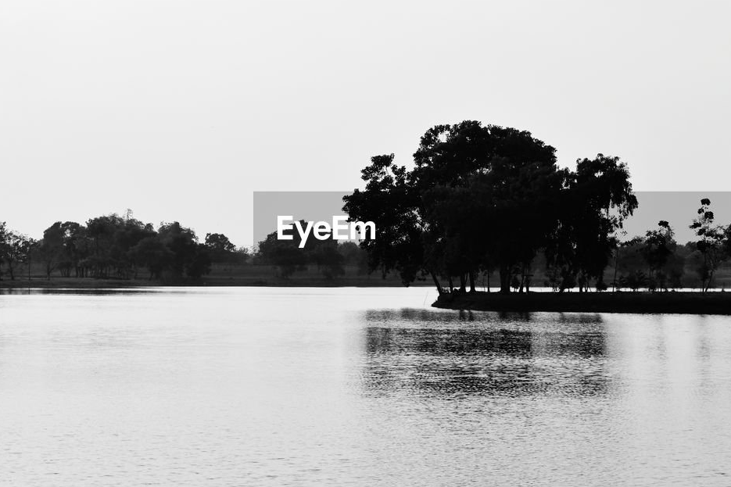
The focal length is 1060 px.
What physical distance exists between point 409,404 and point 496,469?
841cm

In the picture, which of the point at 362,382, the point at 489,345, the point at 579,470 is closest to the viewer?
the point at 579,470

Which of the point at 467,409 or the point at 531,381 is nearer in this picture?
the point at 467,409

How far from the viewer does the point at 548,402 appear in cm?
2545

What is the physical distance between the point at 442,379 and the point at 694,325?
3964 cm

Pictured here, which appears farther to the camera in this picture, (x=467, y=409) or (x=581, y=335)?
(x=581, y=335)

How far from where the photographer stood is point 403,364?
36386 millimetres

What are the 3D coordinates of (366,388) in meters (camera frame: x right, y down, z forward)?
(0.03, 3.94, 28.69)

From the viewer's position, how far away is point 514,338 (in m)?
50.8

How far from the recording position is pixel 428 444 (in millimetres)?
19293

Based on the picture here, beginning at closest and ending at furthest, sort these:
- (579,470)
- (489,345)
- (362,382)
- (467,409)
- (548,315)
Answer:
(579,470)
(467,409)
(362,382)
(489,345)
(548,315)

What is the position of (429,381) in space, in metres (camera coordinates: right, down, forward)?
(1.85, 3.99, 30.41)

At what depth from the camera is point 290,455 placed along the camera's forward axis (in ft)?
59.9

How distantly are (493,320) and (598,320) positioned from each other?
7.28 metres

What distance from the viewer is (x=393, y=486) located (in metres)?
15.5

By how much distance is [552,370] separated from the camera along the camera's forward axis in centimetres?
3424

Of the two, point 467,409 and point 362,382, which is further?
point 362,382

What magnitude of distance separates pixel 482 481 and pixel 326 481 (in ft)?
7.71

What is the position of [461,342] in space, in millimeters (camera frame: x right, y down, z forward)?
(4396, 4539, 48132)

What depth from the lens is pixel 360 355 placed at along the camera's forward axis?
40.8 meters

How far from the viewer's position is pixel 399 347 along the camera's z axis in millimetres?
45235

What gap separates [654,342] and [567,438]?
100ft

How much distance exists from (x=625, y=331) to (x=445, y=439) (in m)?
41.3
